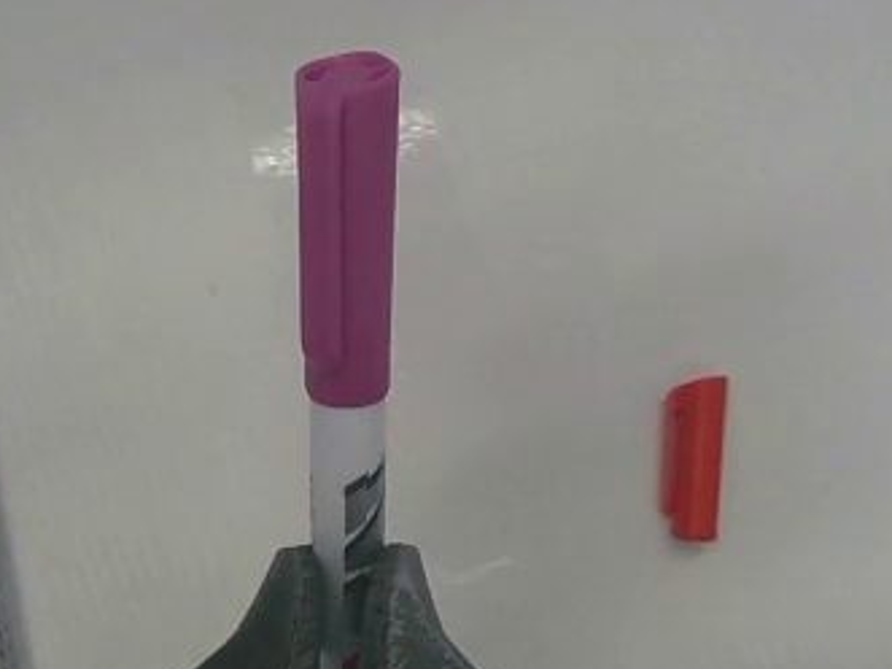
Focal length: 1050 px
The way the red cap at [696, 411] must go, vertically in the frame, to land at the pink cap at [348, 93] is up.
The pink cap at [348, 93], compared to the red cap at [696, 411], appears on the left side in the image.
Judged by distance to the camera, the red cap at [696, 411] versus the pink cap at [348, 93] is farther.
